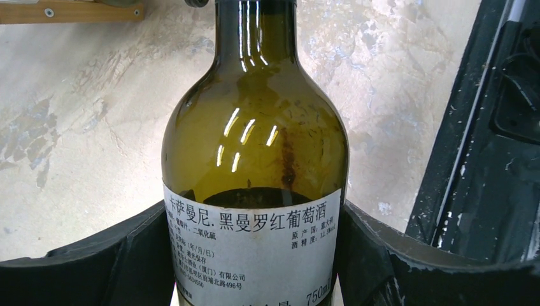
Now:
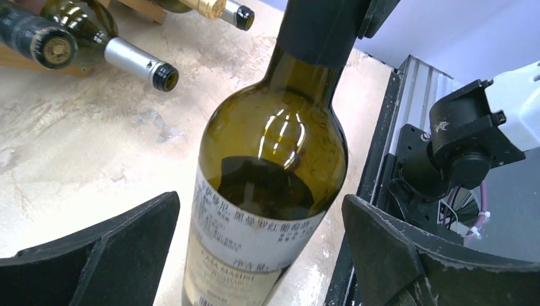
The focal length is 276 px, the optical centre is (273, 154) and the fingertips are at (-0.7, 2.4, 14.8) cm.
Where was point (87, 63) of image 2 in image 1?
[138, 3]
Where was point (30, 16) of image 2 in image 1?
out of view
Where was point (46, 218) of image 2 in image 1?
[135, 151]
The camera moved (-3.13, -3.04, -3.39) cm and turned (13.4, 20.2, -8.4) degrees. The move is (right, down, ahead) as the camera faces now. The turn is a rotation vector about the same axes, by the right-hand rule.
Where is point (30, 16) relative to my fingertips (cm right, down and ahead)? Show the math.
Match in image 1: out of view, so can't triangulate
Depth by eye ≈ 17.6 cm
Right of the camera ≈ -15.7 cm
Down from the camera ≈ -8.9 cm
Offset = (right, down, depth) − fingertips = (-15.7, -8.9, 17.6) − (-0.7, 2.4, 14.8) = (-15.0, -11.3, 2.8) cm
Between the fingers? no
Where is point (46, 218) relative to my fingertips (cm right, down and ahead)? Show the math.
Match in image 1: (135, 151)
Lens distortion: small
Without the rotation = (135, 151) rotated by (-13.4, -20.2, 8.4) degrees = (-28, 190)
Shift in x = -28 − 46 = -74 px
Pixels from centre = -28 − 273 = -301 px
Depth = (focal length × move right − pixels from centre × move ahead) ÷ shift = (276 × (-3.13) − (-301) × (-3.39)) ÷ (-74) = (-863.88 − 1020.39) ÷ (-74) = -1884.27 ÷ (-74) = 25.5 cm
Right of the camera ≈ -21.4 cm
Down from the camera ≈ 6.0 cm
Offset = (right, down, depth) − fingertips = (-21.4, 6.0, 25.5) − (-0.7, 2.4, 14.8) = (-20.7, 3.6, 10.7) cm
Between the fingers? no
